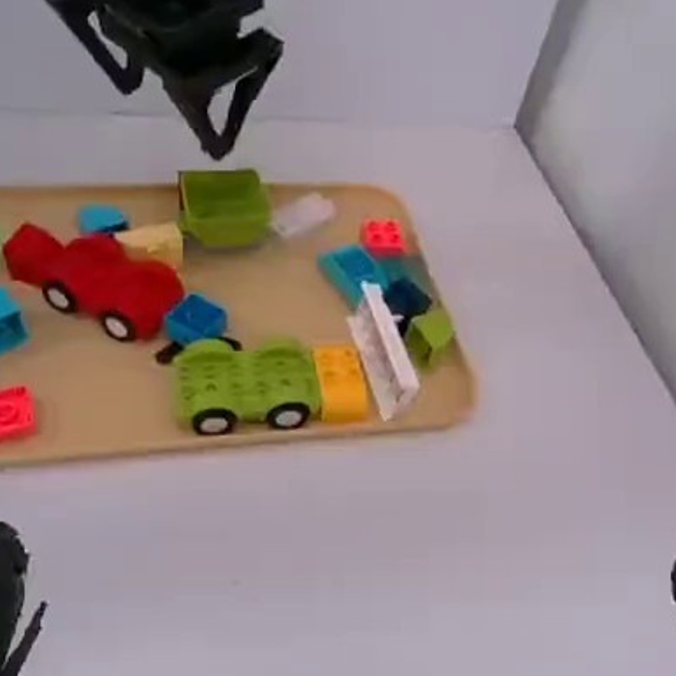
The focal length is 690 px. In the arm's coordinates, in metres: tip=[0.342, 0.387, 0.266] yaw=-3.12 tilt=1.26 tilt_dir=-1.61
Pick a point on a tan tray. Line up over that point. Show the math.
Tan tray: pixel (137, 445)
Spot straight below the gripper: below the image
Error right in the image ~ -0.090 m
Error up in the image ~ 0.207 m
Image right, in the arm's axes = (cos(yaw), sin(yaw)) = (cos(-3.12), sin(-3.12)) = (-1.000, -0.022)
Image up, in the arm's axes = (-sin(yaw), cos(yaw)) = (0.022, -1.000)
Move = error right * image right + error up * image up = -0.090 * (-1.000, -0.022) + 0.207 * (0.022, -1.000) = (0.095, -0.205) m
Target = tip + move = (0.342, 0.387) + (0.095, -0.205) = (0.437, 0.182) m
Distance to move = sqrt(0.095**2 + (-0.205)**2) = 0.226 m
Lined up before moving (within 0.02 m)? 0.226 >= 0.02, so no
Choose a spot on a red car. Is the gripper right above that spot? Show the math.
Red car: pixel (111, 287)
Spot straight below the gripper: below the image
Error right in the image ~ -0.128 m
Error up in the image ~ 0.313 m
Image right, in the arm's axes = (cos(yaw), sin(yaw)) = (cos(-3.12), sin(-3.12)) = (-1.000, -0.022)
Image up, in the arm's axes = (-sin(yaw), cos(yaw)) = (0.022, -1.000)
Move = error right * image right + error up * image up = -0.128 * (-1.000, -0.022) + 0.313 * (0.022, -1.000) = (0.135, -0.310) m
Target = tip + move = (0.342, 0.387) + (0.135, -0.310) = (0.477, 0.077) m
Distance to move = sqrt(0.135**2 + (-0.310)**2) = 0.338 m
Lined up (within 0.02 m)? 0.338 >= 0.02, so no
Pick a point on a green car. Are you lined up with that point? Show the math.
Green car: pixel (246, 388)
Spot straight below the gripper: below the image
Error right in the image ~ -0.026 m
Error up in the image ~ 0.245 m
Image right, in the arm's axes = (cos(yaw), sin(yaw)) = (cos(-3.12), sin(-3.12)) = (-1.000, -0.022)
Image up, in the arm's axes = (-sin(yaw), cos(yaw)) = (0.022, -1.000)
Move = error right * image right + error up * image up = -0.026 * (-1.000, -0.022) + 0.245 * (0.022, -1.000) = (0.031, -0.244) m
Target = tip + move = (0.342, 0.387) + (0.031, -0.244) = (0.373, 0.143) m
Distance to move = sqrt(0.031**2 + (-0.244)**2) = 0.246 m
Lined up (within 0.02 m)? 0.246 >= 0.02, so no
